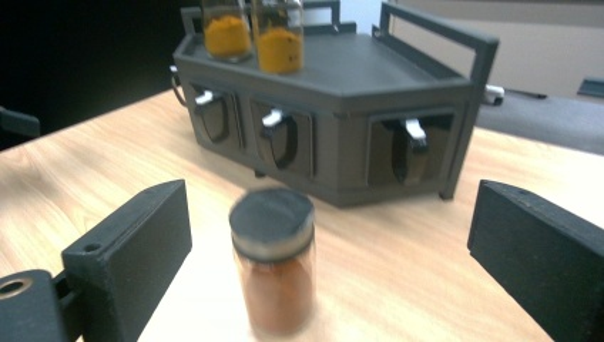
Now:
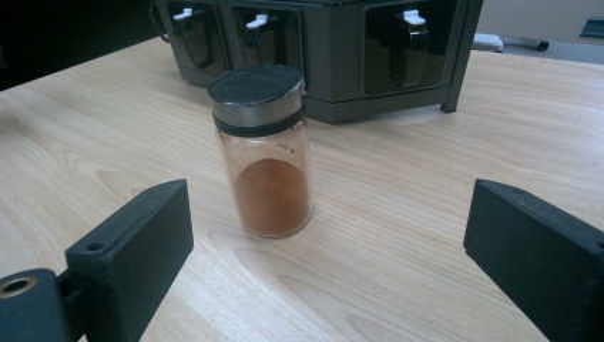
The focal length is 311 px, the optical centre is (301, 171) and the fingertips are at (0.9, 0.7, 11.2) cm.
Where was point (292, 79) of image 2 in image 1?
[304, 209]
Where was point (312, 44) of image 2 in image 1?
[322, 143]
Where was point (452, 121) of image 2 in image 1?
[449, 212]
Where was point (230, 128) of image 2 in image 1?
[245, 255]
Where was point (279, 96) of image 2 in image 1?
[292, 232]
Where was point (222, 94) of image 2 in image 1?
[242, 225]
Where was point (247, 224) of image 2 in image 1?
[255, 324]
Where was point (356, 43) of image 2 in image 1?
[362, 146]
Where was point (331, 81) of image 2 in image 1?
[338, 175]
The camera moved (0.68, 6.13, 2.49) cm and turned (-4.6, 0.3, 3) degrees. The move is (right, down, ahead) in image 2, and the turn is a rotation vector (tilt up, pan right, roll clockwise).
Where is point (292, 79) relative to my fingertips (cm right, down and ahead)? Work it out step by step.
Match in image 1: (304, 209)
Lens distortion: small
With the camera's turn undone = (304, 209) rotated by (4.6, -0.3, -3) degrees = (304, 184)
Parallax in y = 184 - 79 = 105 px
Pixels from centre = 184 - 171 = 13 px
Depth = (focal length * move down - pixels from centre * move ahead) / parallax = (311 * 6.13 - 13 * 2.49) / 105 = (1906.43 - 32.37) / 105 = 1874.06 / 105 = 17.8 cm
Right of the camera = (x - centre x) * depth / focal length = (292 - 301) * 17.8 / 311 = -0.5 cm
Down from the camera = (y - centre y) * depth / focal length = (79 - 171) * 17.8 / 311 = -5.3 cm
Offset = (right, down, depth) - fingertips = (-0.5, -5.3, 17.8) - (0.9, 0.7, 11.2) = (-1.4, -6.0, 6.6) cm
Is that point where the fingertips would close? no
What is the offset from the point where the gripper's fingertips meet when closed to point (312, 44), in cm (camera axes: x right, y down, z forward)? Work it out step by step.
Match in image 1: (322, 143)
Lens distortion: small
With the camera's turn undone = (322, 143) rotated by (4.6, -0.3, -3) degrees = (318, 117)
Parallax in y = 117 - 44 = 73 px
Pixels from centre = 117 - 171 = -54 px
Depth = (focal length * move down - pixels from centre * move ahead) / parallax = (311 * 6.13 - (-54) * 2.49) / 73 = (1906.43 - (-134.46)) / 73 = 2040.89 / 73 = 28.0 cm
Right of the camera = (x - centre x) * depth / focal length = (312 - 301) * 28.0 / 311 = 1.0 cm
Down from the camera = (y - centre y) * depth / focal length = (44 - 171) * 28.0 / 311 = -11.4 cm
Offset = (right, down, depth) - fingertips = (1.0, -11.4, 28.0) - (0.9, 0.7, 11.2) = (0.1, -12.1, 16.8) cm
Is that point where the fingertips would close? no
